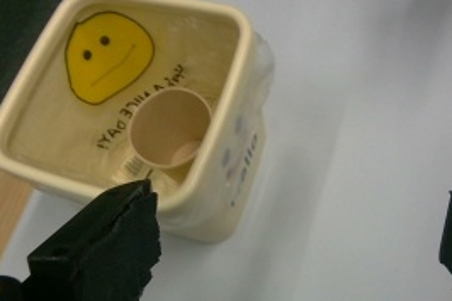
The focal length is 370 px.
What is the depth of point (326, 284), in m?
0.333
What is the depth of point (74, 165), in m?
0.332
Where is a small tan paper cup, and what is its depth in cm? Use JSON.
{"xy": [169, 129], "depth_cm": 35.0}
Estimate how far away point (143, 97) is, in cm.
36.3
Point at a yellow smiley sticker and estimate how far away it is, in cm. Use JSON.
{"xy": [109, 57], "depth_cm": 32.4}
